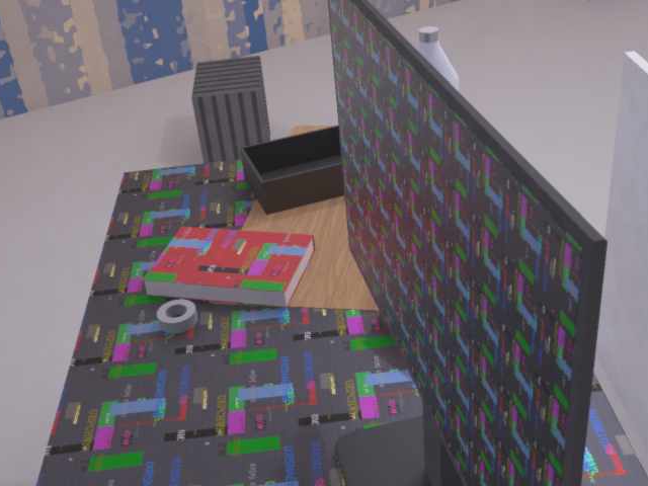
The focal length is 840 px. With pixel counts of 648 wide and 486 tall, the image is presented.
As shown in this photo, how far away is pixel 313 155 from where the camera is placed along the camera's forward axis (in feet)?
5.320

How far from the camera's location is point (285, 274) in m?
1.262

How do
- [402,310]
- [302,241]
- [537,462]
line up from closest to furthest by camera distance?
[537,462] < [402,310] < [302,241]

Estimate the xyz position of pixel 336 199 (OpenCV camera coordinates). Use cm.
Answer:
(2.2, -7.7, 149.9)

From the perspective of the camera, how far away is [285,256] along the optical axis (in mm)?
1304

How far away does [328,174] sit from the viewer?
147.8 centimetres

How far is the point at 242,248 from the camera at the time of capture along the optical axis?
133.5 cm

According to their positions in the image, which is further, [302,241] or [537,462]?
[302,241]

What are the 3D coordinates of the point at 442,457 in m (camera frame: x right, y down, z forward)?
(0.122, 0.220, 0.865)

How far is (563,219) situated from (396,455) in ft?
1.932

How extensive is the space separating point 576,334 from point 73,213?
2.567 metres

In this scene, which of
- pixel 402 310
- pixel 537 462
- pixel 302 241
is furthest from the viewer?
pixel 302 241

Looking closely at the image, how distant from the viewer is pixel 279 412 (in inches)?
41.72

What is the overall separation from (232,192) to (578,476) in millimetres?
1127

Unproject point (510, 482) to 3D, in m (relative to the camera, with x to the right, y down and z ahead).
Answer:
(0.136, 0.175, 0.616)

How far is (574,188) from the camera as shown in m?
2.665

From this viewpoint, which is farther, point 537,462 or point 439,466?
point 439,466

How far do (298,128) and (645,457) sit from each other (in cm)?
98.6

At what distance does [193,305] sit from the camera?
1238 millimetres

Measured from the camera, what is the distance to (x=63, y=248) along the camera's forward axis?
2635 mm

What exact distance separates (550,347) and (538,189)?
95 millimetres

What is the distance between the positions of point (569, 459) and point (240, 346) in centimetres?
72.8

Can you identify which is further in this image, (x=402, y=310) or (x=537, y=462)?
(x=402, y=310)
